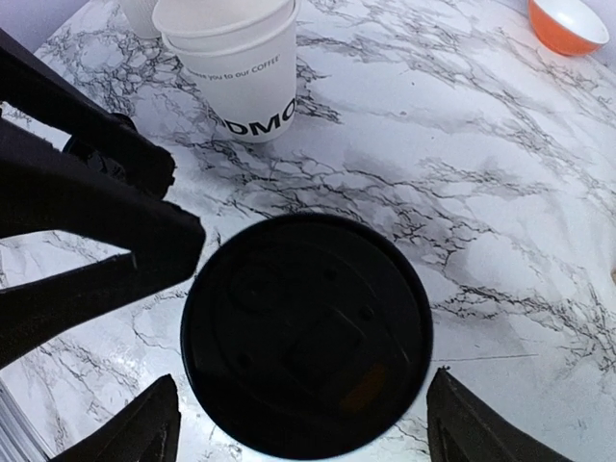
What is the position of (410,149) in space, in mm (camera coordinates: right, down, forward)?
(89, -63, 253)

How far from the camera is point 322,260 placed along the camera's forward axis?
0.108 m

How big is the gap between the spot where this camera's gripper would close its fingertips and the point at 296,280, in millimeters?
37

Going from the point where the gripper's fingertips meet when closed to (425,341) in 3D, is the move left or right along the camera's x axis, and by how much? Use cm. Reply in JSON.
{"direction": "right", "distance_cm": 3.8}

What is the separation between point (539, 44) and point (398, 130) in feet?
0.858

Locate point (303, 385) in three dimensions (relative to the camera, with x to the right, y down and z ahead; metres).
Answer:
(0.001, 0.047, 0.092)

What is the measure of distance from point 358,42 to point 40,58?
49.7 cm

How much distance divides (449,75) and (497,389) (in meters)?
0.277

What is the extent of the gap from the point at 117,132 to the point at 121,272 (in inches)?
1.61

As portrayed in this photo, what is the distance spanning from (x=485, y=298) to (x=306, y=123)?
19.7 centimetres

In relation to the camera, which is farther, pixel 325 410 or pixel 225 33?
pixel 225 33

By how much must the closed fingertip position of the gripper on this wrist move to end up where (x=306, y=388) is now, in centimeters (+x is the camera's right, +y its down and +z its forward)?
(0.1, -0.4, -0.2)

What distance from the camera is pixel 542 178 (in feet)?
0.769

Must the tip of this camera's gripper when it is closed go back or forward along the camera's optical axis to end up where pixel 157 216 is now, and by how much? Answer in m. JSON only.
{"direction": "back", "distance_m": 0.034}

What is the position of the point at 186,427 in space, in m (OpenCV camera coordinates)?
(-0.080, 0.140, 0.195)

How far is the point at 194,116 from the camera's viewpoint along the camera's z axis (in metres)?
0.284

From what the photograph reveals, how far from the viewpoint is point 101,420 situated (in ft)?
0.649

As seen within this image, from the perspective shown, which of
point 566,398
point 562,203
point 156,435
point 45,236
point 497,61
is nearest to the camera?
point 156,435

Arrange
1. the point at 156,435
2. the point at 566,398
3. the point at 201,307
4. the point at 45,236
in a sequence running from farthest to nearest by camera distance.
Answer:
the point at 45,236, the point at 566,398, the point at 201,307, the point at 156,435

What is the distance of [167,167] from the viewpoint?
94 mm

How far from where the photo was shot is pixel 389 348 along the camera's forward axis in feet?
0.307

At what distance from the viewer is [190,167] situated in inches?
10.41

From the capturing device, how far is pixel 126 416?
0.066m

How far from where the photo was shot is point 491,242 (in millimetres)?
221

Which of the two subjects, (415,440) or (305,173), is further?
(305,173)

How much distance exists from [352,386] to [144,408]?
0.193ft
